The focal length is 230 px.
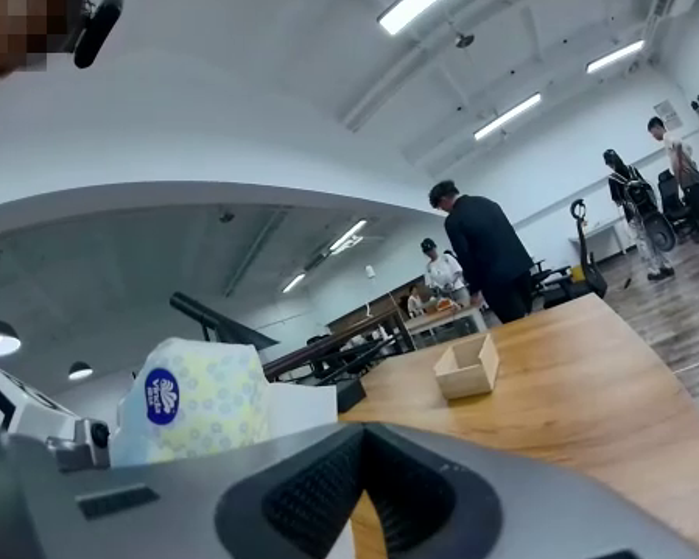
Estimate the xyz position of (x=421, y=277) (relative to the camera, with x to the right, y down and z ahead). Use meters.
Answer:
(1.785, -0.056, 5.724)

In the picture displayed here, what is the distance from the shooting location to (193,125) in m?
1.387

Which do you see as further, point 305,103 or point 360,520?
point 305,103

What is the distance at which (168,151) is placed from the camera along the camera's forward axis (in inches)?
46.79

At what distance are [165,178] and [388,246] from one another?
5466mm

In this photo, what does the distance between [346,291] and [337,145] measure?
185.57 inches

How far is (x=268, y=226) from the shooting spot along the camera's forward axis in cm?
438.5

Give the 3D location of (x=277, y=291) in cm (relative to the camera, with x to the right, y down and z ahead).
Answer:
(-209.0, 34.2, 674.2)

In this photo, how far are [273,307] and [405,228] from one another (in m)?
4.169

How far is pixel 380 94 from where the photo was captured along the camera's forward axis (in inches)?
104.92

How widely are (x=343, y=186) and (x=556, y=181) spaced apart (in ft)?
14.026

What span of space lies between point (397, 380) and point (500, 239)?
1398 millimetres

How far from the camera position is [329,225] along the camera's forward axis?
17.982 feet

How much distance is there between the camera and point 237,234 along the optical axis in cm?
448.9

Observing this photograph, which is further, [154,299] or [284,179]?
[154,299]

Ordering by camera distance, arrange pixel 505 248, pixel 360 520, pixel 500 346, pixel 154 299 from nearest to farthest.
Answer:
pixel 360 520
pixel 500 346
pixel 505 248
pixel 154 299

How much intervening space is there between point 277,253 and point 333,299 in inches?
89.59

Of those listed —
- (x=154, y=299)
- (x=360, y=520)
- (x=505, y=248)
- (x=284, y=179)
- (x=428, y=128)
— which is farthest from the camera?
(x=154, y=299)

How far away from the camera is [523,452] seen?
0.713 feet

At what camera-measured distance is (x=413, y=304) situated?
5.549m

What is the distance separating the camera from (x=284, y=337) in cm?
605.5

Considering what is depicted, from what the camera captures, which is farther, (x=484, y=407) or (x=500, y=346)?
(x=500, y=346)

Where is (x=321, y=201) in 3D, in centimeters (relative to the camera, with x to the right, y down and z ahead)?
(-25.8, -71.5, 213.0)
